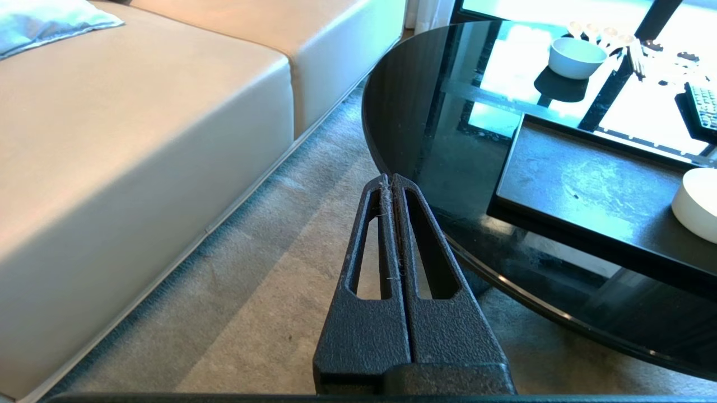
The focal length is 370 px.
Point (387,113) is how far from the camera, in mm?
668 millimeters.

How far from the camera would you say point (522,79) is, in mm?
Roughly 787 millimeters.

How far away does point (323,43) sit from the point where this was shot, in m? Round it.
0.99 meters from the camera.

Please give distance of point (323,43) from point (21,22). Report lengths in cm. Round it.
That's roughly 64 centimeters.

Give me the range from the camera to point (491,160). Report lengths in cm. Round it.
Roughly 60 centimeters from the viewpoint.

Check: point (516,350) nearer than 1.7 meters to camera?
Yes

